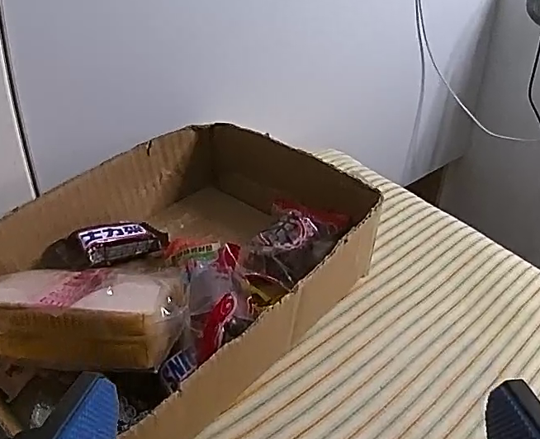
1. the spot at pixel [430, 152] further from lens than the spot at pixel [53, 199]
Yep
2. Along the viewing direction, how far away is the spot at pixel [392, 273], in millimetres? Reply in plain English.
Around 351 mm.
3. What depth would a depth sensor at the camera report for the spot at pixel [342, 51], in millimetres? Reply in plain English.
Estimated at 472 mm.
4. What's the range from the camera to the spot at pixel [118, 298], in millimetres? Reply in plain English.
239 mm or so.
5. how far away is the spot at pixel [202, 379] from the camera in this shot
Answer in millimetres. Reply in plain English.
The spot at pixel [202, 379] sits about 211 mm away.
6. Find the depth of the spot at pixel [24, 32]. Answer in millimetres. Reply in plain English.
Around 273 mm.
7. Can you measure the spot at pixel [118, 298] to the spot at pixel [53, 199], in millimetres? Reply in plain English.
Straight line: 113 mm.
